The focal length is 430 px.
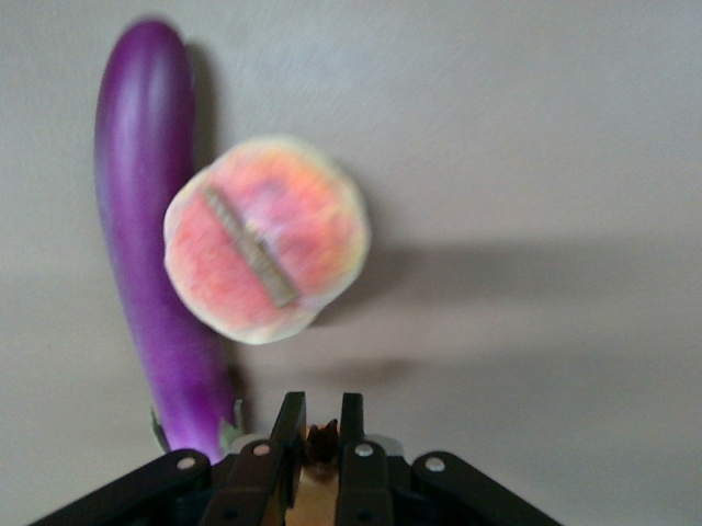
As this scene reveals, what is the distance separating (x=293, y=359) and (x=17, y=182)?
0.169 m

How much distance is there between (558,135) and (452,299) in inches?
3.57

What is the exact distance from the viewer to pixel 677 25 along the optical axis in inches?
7.02

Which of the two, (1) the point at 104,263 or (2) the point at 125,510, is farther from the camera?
(1) the point at 104,263

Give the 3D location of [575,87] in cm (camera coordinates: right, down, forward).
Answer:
(9.8, -7.9, 18.7)

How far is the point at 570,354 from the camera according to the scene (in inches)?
8.42

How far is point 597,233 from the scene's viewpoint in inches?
7.86

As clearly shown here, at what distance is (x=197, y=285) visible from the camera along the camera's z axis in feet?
0.482

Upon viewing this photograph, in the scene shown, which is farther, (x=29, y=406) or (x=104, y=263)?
(x=29, y=406)

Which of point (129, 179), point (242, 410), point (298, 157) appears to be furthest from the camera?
point (242, 410)

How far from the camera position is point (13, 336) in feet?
0.773

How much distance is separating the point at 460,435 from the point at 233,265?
0.160 m

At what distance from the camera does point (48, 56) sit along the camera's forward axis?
0.658ft

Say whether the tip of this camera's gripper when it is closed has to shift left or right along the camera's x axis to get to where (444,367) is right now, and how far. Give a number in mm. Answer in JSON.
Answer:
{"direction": "right", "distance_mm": 58}

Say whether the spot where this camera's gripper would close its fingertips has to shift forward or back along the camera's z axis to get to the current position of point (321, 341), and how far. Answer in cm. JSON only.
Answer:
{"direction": "forward", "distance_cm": 6.1}

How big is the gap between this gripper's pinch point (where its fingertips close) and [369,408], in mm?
72

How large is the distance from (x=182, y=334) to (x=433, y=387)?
5.07 inches

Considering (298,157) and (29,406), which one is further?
(29,406)

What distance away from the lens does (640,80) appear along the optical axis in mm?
184

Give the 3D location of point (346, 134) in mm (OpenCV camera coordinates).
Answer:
(-4, -61, 199)

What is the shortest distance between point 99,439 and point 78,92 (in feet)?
0.631

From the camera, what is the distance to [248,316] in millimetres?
148

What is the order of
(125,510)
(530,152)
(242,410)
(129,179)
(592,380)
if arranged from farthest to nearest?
(242,410), (592,380), (530,152), (129,179), (125,510)

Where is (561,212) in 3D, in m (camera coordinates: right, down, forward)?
(0.098, -0.025, 0.199)

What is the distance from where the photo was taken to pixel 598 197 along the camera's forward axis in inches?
7.72

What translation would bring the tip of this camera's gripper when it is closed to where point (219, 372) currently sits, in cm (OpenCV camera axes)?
(-5.5, -0.7, 4.5)

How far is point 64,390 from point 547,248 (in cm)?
27.4
